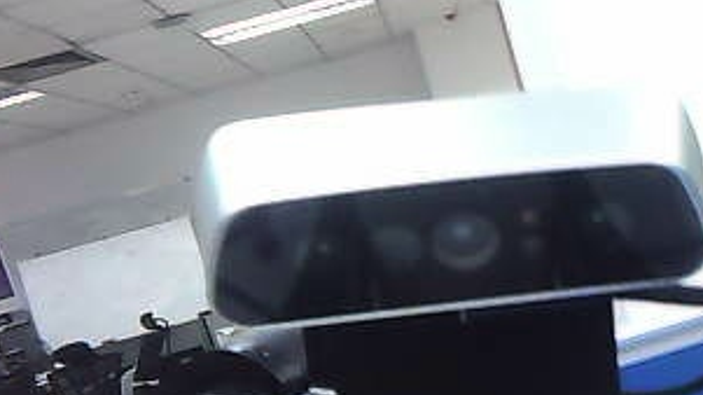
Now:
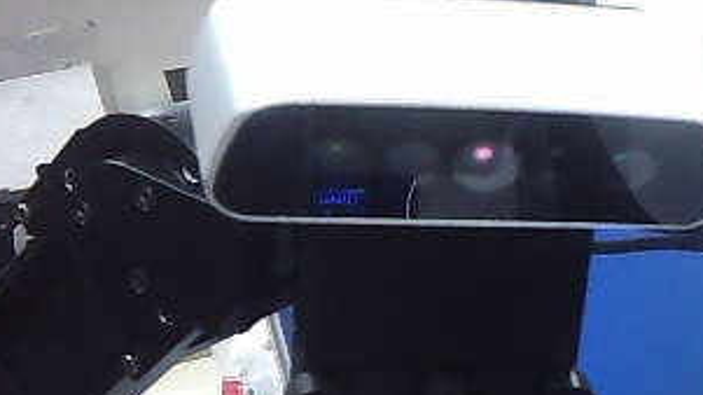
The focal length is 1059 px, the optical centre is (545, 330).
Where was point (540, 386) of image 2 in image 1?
moved
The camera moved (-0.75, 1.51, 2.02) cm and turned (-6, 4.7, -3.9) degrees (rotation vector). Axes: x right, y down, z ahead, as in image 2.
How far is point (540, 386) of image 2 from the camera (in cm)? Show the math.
Same point in image 1: it moved, so can't triangulate
Depth ≈ 20.6 cm
